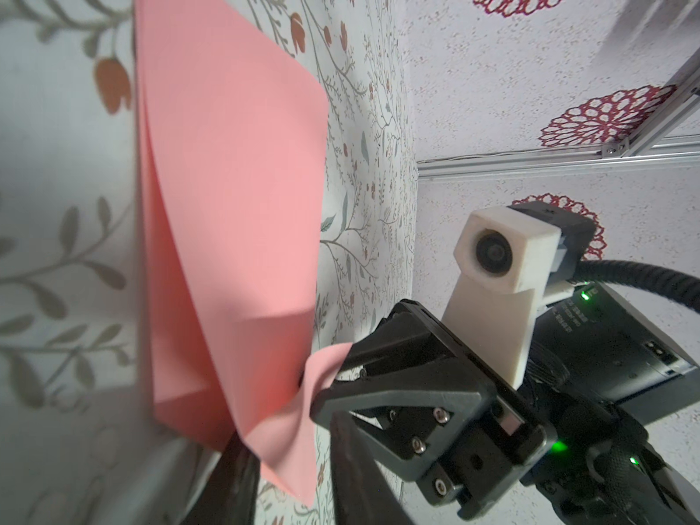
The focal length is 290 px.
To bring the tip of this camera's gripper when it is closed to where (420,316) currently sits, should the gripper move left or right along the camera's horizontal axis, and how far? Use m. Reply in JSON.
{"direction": "right", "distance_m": 0.059}

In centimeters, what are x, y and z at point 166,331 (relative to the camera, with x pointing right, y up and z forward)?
(-4.6, -1.6, 6.7)

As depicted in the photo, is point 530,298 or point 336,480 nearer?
point 336,480

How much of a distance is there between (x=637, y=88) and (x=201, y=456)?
0.78 metres

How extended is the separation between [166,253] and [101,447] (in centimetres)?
4.1

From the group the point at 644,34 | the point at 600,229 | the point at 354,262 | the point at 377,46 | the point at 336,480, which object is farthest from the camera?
the point at 600,229

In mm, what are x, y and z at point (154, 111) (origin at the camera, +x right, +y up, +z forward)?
(-45, 33, 61)

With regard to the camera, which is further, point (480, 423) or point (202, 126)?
point (480, 423)

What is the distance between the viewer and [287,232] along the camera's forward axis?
0.12 meters

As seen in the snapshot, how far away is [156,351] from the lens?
6.5cm

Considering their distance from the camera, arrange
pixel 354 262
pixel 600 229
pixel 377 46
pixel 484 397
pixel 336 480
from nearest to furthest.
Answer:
pixel 336 480, pixel 484 397, pixel 354 262, pixel 377 46, pixel 600 229

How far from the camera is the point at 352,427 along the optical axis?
0.08 m

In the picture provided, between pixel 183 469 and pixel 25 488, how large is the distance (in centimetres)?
4.0

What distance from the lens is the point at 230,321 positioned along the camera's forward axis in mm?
89

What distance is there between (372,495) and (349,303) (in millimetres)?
166

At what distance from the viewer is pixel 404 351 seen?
0.17 meters

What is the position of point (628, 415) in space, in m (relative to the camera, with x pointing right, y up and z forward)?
(0.156, -0.082, 0.201)

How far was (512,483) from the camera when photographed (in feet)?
0.52

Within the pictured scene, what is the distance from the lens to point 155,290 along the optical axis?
0.06 m

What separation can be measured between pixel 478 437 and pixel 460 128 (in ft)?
2.16

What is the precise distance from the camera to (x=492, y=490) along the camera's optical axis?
0.513 feet

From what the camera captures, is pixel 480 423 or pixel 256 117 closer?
pixel 256 117

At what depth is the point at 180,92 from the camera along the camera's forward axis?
6.8 cm

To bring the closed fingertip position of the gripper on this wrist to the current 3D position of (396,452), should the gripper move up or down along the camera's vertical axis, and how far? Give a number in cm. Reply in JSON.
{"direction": "down", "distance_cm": 4.2}

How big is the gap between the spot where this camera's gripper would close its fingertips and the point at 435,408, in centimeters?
8.6

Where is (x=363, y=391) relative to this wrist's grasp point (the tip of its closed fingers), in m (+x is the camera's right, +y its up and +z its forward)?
(0.023, -0.005, 0.043)

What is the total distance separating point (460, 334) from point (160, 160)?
0.590 ft
